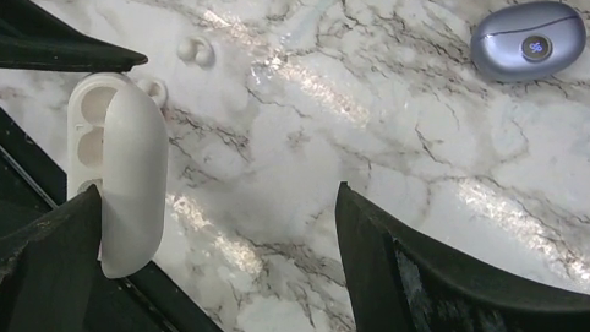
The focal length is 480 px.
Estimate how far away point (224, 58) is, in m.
0.372
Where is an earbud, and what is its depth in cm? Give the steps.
Pixel: (194, 49)
Edges: (179, 44), (214, 57)
Size in the image = √((214 − 179)² + (57 − 44)²) = 37 px
Physical size ≈ 3.1 cm
Distance = focal length × physical size / size in the image = 480 × 3.1 / 37 = 40.2 cm
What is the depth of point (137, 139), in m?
0.151
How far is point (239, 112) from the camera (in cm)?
36.3
